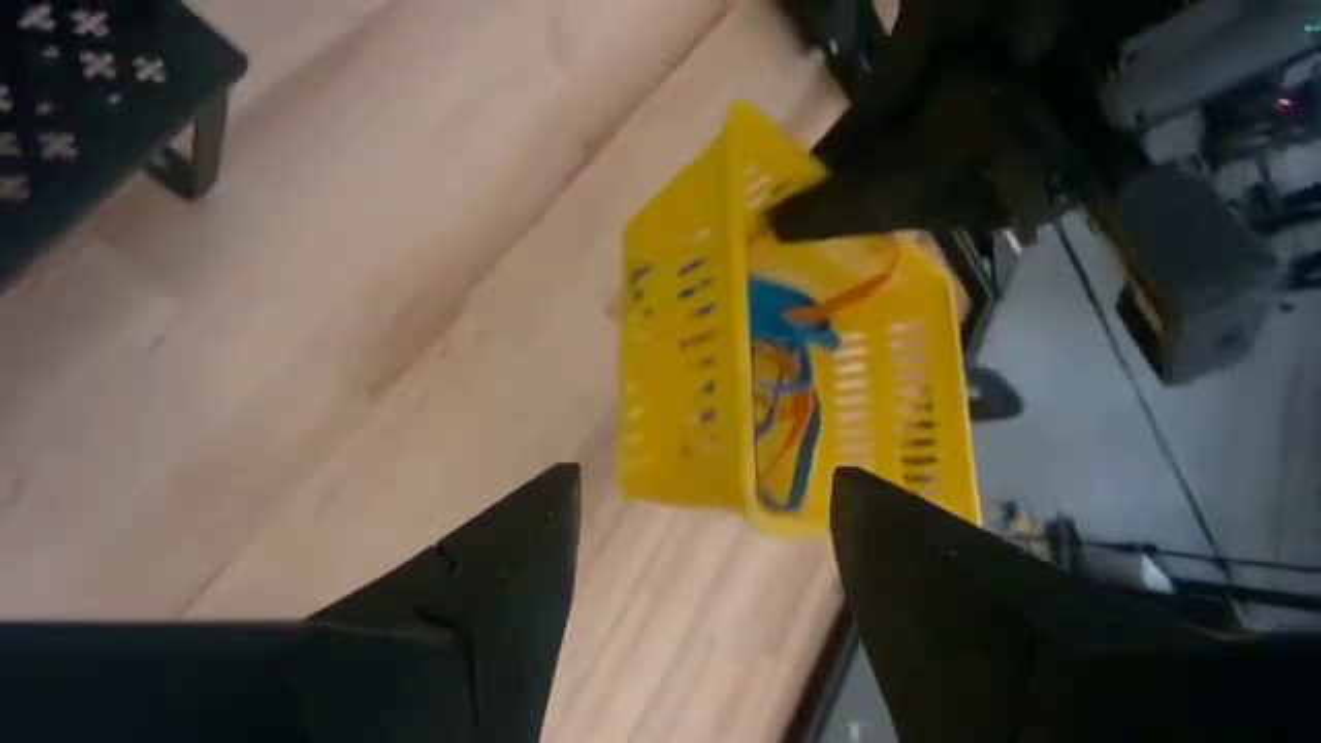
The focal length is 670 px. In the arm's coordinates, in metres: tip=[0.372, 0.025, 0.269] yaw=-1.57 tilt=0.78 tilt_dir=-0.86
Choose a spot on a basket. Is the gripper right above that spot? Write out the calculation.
Basket: at (795, 353)
Going straight down, the gripper lands at: (339, 462)
Error right in the image: about 0.112 m
Error up in the image: about 0.042 m
Image right, in the arm's axes = (cos(yaw), sin(yaw)) = (cos(-1.57), sin(-1.57)) = (0.001, -1.000)
Image up, in the arm's axes = (-sin(yaw), cos(yaw)) = (1.000, 0.001)
Move = error right * image right + error up * image up = 0.112 * (0.001, -1.000) + 0.042 * (1.000, 0.001) = (0.042, -0.112) m
Target = tip + move = (0.372, 0.025) + (0.042, -0.112) = (0.414, -0.087) m
Distance to move = sqrt(0.042^2 + (-0.112)^2) = 0.120 m
Lined up (within 0.02 m)? 0.120 >= 0.02, so no
